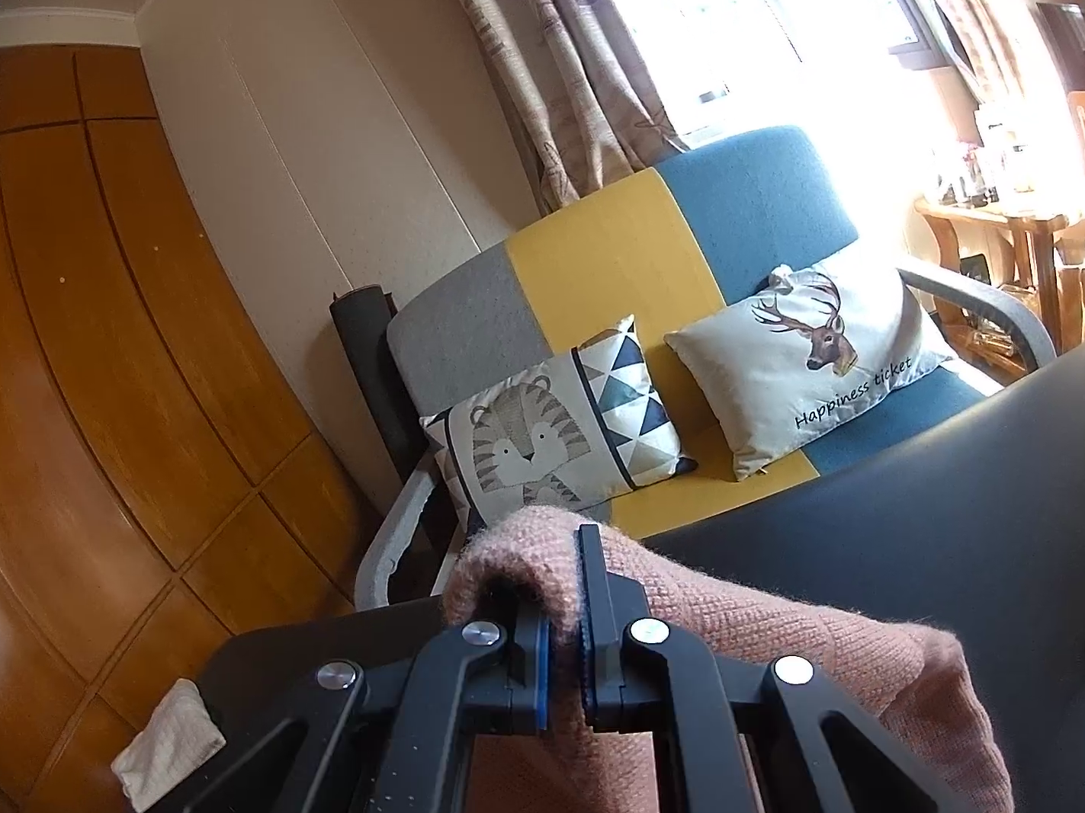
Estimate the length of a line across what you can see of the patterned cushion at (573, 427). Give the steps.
Physical size ≈ 47.4 cm
Opposite edges: (446, 480), (658, 393)
Apparent size = √((658 − 446)² + (480 − 393)²) = 229 px
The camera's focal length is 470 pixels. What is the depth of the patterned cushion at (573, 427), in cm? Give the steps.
Distance = focal length × physical size ÷ apparent size = 470 × 47.4 ÷ 229 = 97.3 cm
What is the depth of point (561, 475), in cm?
90.4
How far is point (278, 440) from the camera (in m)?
1.275
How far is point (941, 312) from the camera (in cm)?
98.8
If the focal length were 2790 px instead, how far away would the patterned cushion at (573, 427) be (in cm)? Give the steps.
Distance = focal length × physical size ÷ apparent size = 2790 × 47.4 ÷ 229 = 577.5 cm
